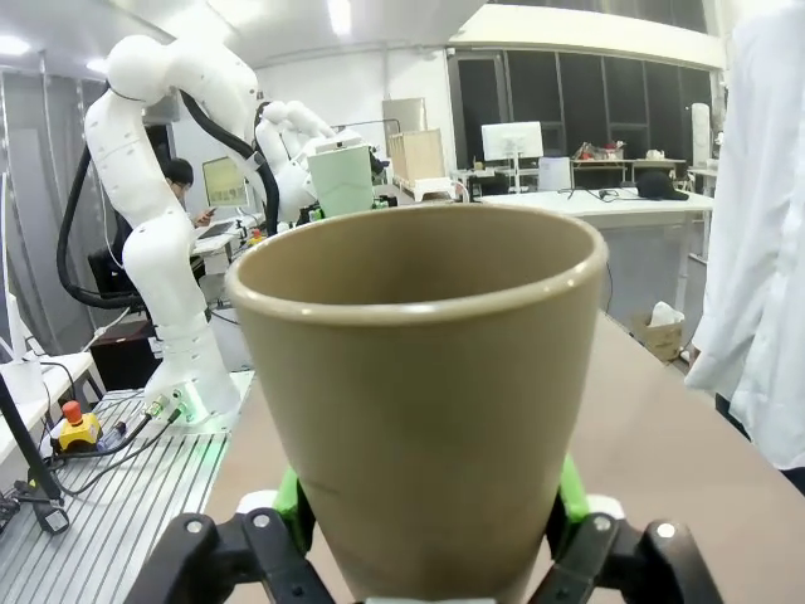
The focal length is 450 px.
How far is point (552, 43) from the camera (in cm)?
548.2
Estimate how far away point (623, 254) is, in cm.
305.8
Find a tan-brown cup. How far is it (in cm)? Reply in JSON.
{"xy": [420, 336], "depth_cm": 6.1}
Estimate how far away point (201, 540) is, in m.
0.083
